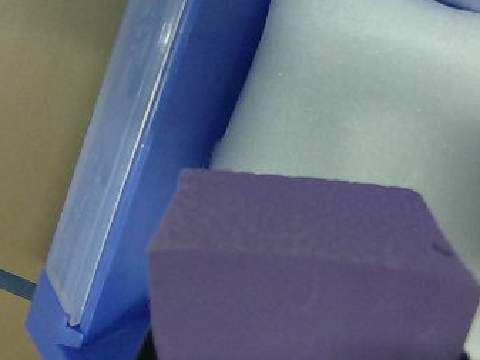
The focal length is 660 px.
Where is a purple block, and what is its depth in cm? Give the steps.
Position in the image: (312, 302)
Endpoints: (151, 303), (476, 303)
Size in the image = 476 - 151 = 325 px
True size: about 5.8 cm
Distance from the camera = focal length * true size / size in the image = 660 * 5.8 / 325 = 11.8 cm
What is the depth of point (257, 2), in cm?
26.0
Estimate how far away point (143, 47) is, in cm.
24.3
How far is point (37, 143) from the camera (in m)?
0.317
